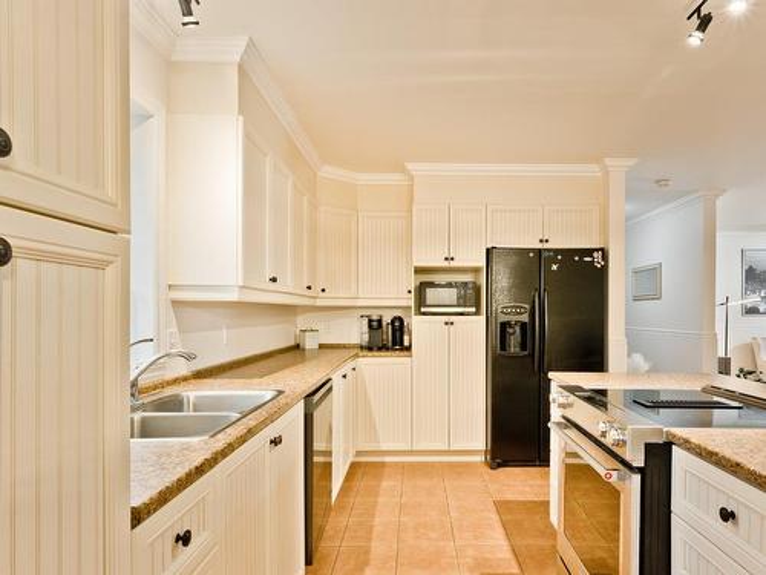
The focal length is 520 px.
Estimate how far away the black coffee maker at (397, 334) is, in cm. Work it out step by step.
Edges: (397, 315), (397, 348)
Actual span: about 30.1 cm
Span in the image = 348 - 315 = 33 px
Depth = focal length * actual span / span in the image = 520 * 30.1 / 33 = 474.3 cm
